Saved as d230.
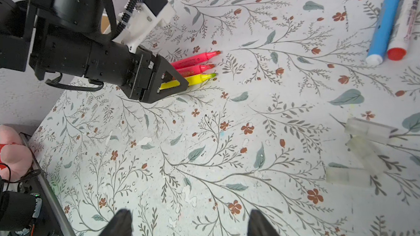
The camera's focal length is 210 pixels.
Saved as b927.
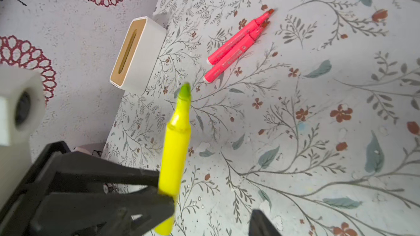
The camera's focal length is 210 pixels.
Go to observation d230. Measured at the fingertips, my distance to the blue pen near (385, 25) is 316 millimeters.
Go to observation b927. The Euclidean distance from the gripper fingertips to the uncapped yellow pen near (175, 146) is 40 millimeters.
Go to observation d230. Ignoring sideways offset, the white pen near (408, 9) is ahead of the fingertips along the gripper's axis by 201 millimeters.
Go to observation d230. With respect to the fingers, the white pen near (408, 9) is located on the right.
